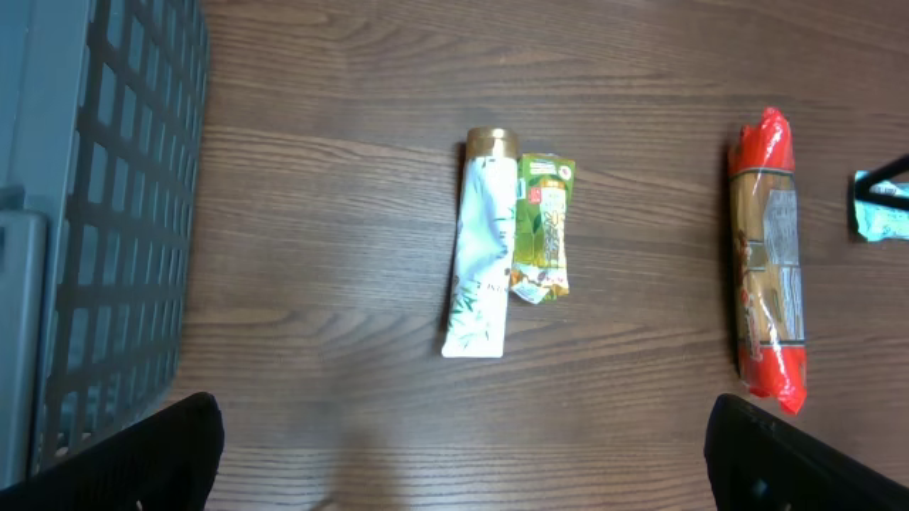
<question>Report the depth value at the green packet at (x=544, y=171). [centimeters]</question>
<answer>43.2 cm.</answer>
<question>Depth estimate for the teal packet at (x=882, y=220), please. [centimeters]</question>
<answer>54.6 cm.</answer>
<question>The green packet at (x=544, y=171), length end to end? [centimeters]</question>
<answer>13.9 cm.</answer>
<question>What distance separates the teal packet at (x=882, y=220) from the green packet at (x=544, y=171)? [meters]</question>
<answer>0.444 m.</answer>
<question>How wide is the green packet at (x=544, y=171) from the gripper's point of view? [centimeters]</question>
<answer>4.2 cm.</answer>
